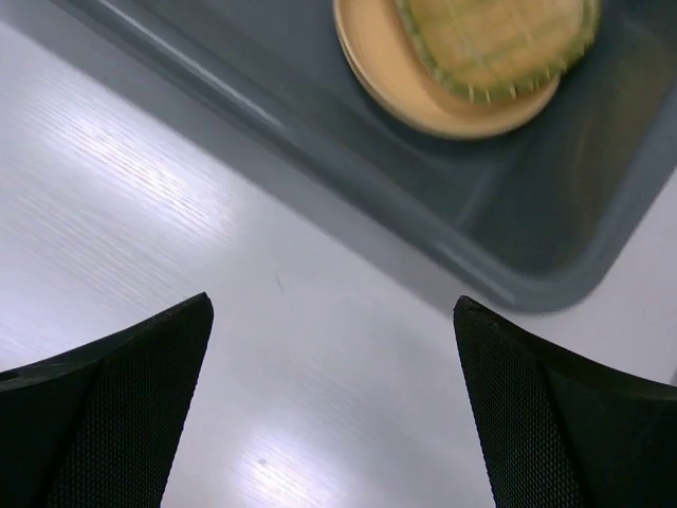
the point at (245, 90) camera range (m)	0.192
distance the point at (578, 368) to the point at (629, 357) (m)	0.382
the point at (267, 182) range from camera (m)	0.334
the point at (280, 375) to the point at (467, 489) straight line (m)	0.190
